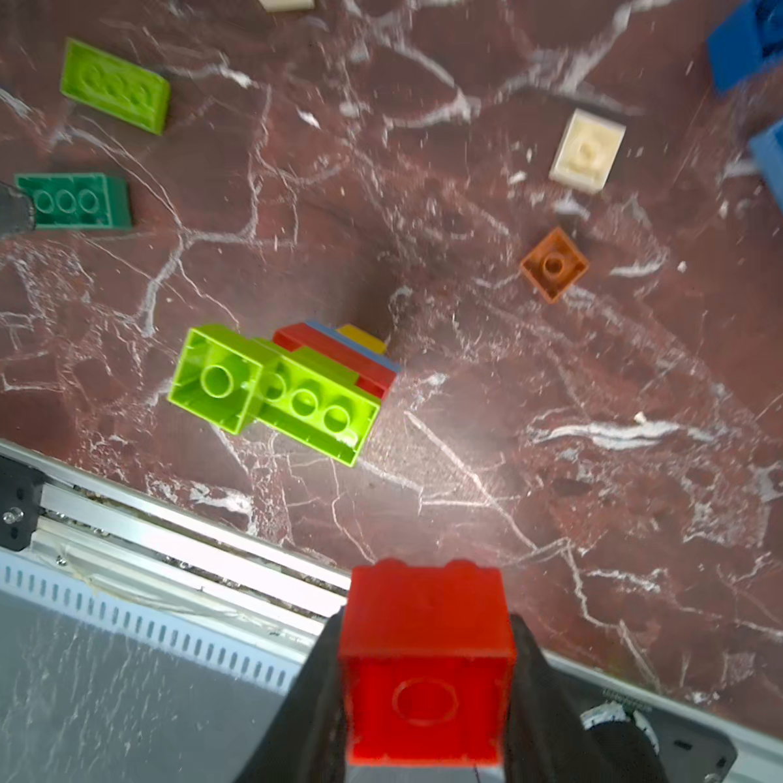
### Judging by the image, which way, down or up, should the lime green brick seen at (x=104, y=83) go to reach the red building block seen at (x=427, y=650)?
[a] down
[b] up
a

### camera-relative depth of the lime green brick seen at (x=104, y=83) versus the red building block seen at (x=427, y=650): closer or farther?
[a] closer
[b] farther
b

### Along the horizontal axis of the image, is the red building block seen at (x=427, y=650) left or right of the lime green brick seen at (x=104, y=83)?
[a] left
[b] right
b

